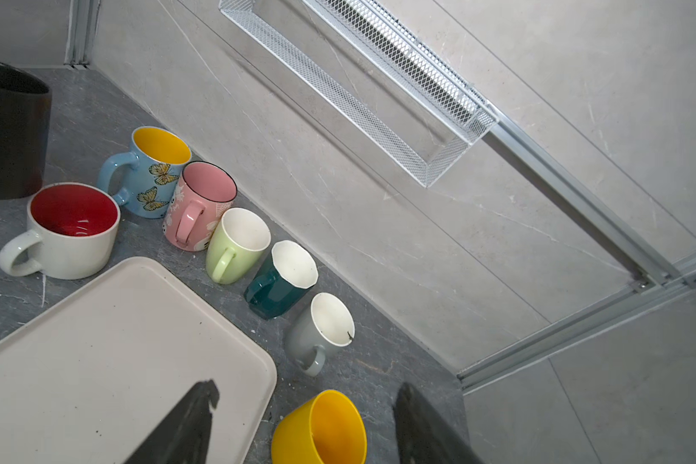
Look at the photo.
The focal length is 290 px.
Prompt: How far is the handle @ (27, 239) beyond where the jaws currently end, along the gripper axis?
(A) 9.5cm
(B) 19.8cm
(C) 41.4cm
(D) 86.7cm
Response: B

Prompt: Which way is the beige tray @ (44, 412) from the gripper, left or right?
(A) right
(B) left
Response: B

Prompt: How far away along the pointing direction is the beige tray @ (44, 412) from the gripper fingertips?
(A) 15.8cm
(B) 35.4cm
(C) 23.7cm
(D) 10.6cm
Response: D

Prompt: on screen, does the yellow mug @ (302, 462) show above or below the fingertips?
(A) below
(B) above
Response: A

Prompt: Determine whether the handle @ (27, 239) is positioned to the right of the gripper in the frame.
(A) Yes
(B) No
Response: B

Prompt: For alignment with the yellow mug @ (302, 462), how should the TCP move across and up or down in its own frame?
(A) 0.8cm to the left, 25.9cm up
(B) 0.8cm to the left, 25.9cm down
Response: B

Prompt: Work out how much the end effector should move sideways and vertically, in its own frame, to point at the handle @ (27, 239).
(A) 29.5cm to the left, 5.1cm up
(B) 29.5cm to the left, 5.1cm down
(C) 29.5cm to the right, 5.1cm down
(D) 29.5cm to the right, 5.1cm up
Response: B

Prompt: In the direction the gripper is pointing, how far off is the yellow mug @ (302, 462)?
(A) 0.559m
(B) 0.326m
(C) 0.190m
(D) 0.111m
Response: D

